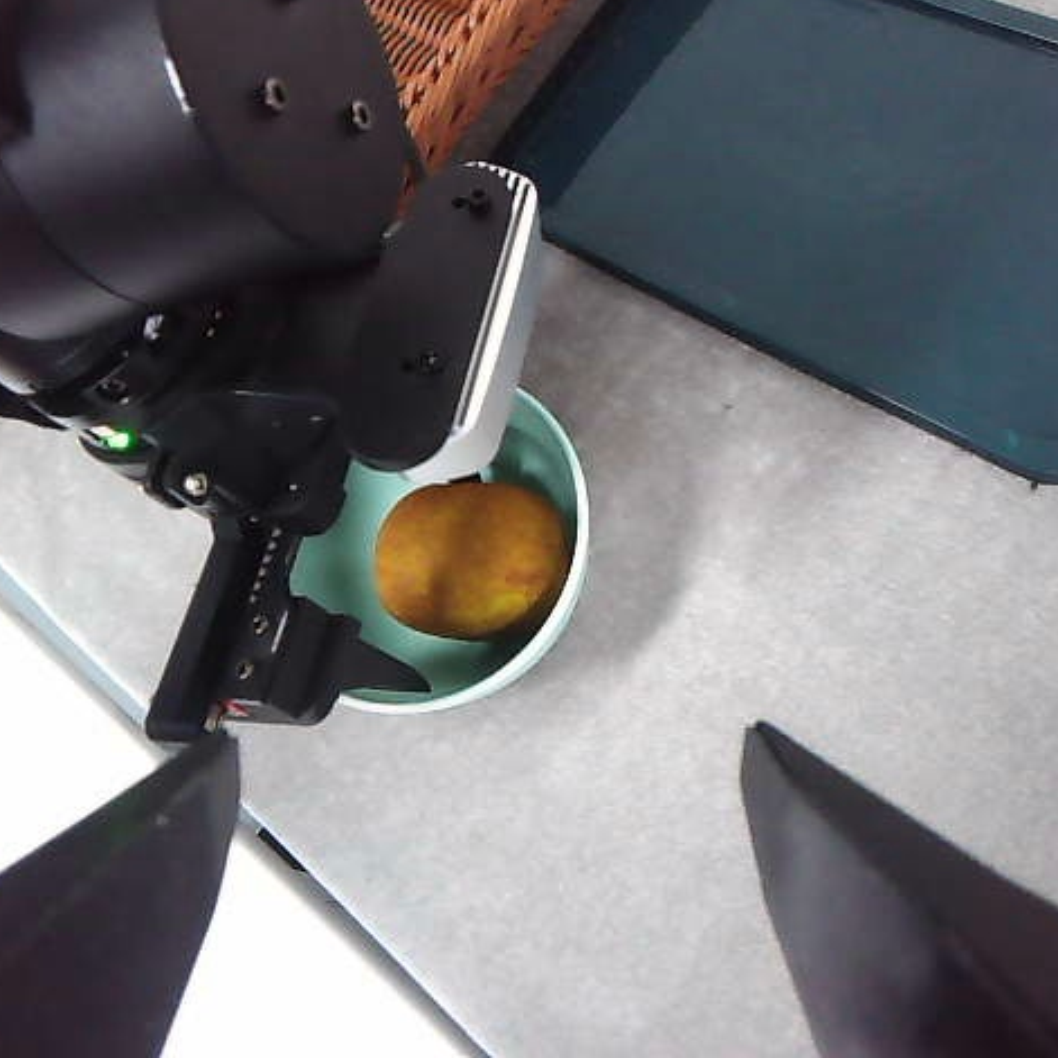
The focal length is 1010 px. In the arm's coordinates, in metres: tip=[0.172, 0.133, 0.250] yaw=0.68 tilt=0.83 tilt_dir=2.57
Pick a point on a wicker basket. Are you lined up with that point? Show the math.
Wicker basket: pixel (457, 37)
Going straight down, the gripper lands at: (719, 882)
Offset right in the picture ≈ -0.065 m
Offset up in the picture ≈ 0.300 m
Picture right, in the arm's axes = (cos(yaw), sin(yaw)) = (cos(0.68), sin(0.68)) = (0.778, 0.629)
Picture up, in the arm's axes = (-sin(yaw), cos(yaw)) = (-0.629, 0.778)
Move = offset right · picture right + offset up · picture up = -0.065 · (0.778, 0.629) + 0.300 · (-0.629, 0.778) = (-0.239, 0.193) m
Target = tip + move = (0.172, 0.133) + (-0.239, 0.193) = (-0.067, 0.326) m
Distance to move = √((-0.239)² + 0.193²) = 0.307 m
Lined up (within 0.02 m)? 0.307 ≥ 0.02, so no
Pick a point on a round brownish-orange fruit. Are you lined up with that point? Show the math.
Round brownish-orange fruit: pixel (472, 558)
Going straight down, the gripper lands at: (719, 882)
Offset right in the picture ≈ -0.065 m
Offset up in the picture ≈ 0.098 m
Picture right, in the arm's axes = (cos(yaw), sin(yaw)) = (cos(0.68), sin(0.68)) = (0.778, 0.629)
Picture up, in the arm's axes = (-sin(yaw), cos(yaw)) = (-0.629, 0.778)
Move = offset right · picture right + offset up · picture up = -0.065 · (0.778, 0.629) + 0.098 · (-0.629, 0.778) = (-0.112, 0.035) m
Target = tip + move = (0.172, 0.133) + (-0.112, 0.035) = (0.060, 0.168) m
Distance to move = √((-0.112)² + 0.035²) = 0.117 m
Lined up (within 0.02 m)? 0.117 ≥ 0.02, so no
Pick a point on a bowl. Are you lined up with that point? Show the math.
Bowl: pixel (537, 457)
Going straight down, the gripper lands at: (719, 882)
Offset right in the picture ≈ -0.047 m
Offset up in the picture ≈ 0.138 m
Picture right, in the arm's axes = (cos(yaw), sin(yaw)) = (cos(0.68), sin(0.68)) = (0.778, 0.629)
Picture up, in the arm's axes = (-sin(yaw), cos(yaw)) = (-0.629, 0.778)
Move = offset right · picture right + offset up · picture up = -0.047 · (0.778, 0.629) + 0.138 · (-0.629, 0.778) = (-0.123, 0.078) m
Target = tip + move = (0.172, 0.133) + (-0.123, 0.078) = (0.049, 0.211) m
Distance to move = √((-0.123)² + 0.078²) = 0.146 m
Lined up (within 0.02 m)? 0.146 ≥ 0.02, so no
